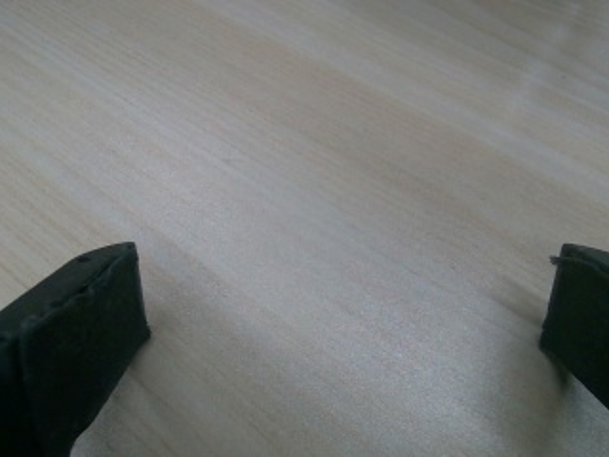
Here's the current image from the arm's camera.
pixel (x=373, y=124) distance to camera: 12.6 centimetres
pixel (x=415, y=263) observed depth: 10.6 centimetres
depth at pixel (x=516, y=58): 13.9 centimetres
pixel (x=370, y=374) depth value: 9.4 centimetres
